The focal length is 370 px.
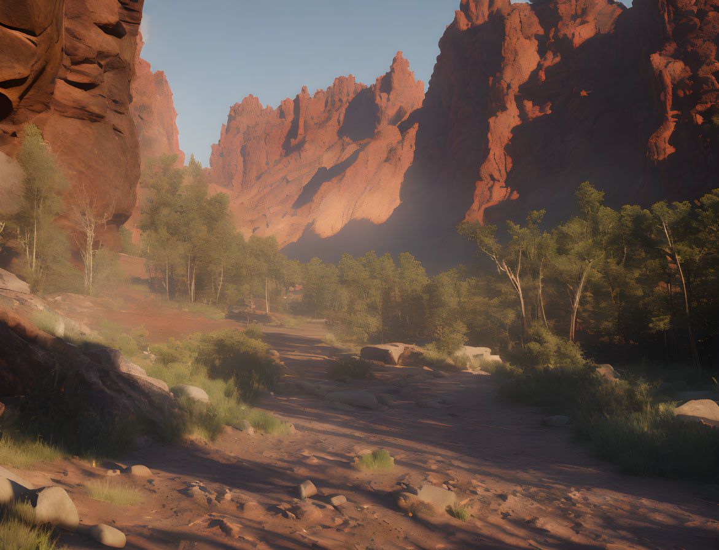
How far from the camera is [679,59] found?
178 ft

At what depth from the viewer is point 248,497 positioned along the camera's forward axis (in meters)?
4.45

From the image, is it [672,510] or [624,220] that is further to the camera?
[624,220]

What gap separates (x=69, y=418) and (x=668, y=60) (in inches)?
3101

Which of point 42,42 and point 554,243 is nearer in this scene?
point 42,42

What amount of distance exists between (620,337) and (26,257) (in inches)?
1444

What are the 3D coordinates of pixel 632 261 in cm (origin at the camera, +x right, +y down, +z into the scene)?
(1816, -90, 2453)

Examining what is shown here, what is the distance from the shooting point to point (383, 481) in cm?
544

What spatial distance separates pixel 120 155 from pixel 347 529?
32.2 m

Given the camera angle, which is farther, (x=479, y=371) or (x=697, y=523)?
(x=479, y=371)

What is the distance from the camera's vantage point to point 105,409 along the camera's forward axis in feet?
18.9

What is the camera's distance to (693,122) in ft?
168

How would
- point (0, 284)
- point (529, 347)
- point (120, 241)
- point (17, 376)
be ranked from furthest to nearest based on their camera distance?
1. point (120, 241)
2. point (529, 347)
3. point (0, 284)
4. point (17, 376)

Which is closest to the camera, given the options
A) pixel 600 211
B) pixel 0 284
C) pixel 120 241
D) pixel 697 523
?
pixel 697 523

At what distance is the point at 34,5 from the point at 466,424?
1111cm

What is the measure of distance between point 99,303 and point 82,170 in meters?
9.72

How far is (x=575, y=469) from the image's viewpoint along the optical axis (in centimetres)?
618

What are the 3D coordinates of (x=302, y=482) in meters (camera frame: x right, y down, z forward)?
(-0.78, 2.82, 5.01)

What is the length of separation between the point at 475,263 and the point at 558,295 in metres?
11.3

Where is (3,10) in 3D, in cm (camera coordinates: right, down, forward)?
(-399, -295, 412)

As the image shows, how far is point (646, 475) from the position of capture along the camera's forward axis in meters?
5.67

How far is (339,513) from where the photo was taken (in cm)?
429

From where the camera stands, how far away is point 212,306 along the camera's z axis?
38656mm
